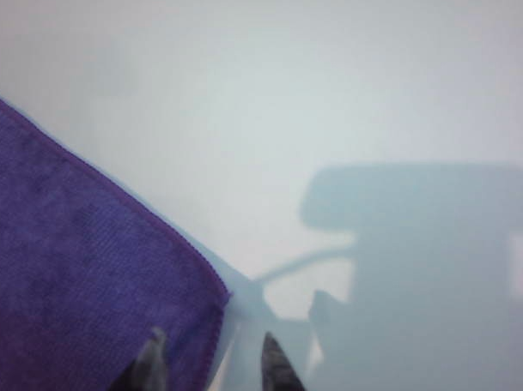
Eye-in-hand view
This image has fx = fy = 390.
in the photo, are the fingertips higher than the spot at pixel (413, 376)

Yes.

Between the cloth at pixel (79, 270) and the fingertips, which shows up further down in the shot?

In the shot, the fingertips appear further down.

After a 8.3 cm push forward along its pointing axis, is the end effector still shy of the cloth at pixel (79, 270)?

No.

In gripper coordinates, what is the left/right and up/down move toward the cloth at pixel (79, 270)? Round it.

In gripper coordinates, pointing the fingers straight at the cloth at pixel (79, 270) calls for a shift of 6 cm to the left and 3 cm down.

